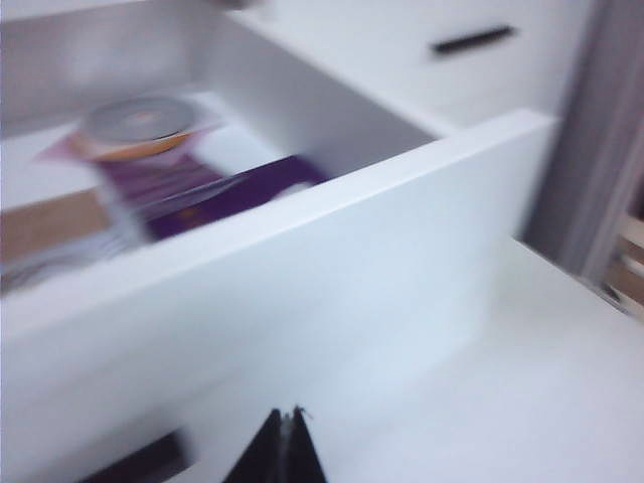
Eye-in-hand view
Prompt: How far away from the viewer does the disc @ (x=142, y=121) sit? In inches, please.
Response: Approx. 18.7 in.

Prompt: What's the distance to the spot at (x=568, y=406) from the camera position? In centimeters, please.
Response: Approx. 43.9 cm.

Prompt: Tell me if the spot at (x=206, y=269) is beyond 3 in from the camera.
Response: Yes.

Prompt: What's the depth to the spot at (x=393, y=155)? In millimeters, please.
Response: Approx. 305 mm.

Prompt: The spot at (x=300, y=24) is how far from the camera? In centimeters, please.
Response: Approx. 45.2 cm.

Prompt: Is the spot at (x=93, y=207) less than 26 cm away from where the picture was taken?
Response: No.

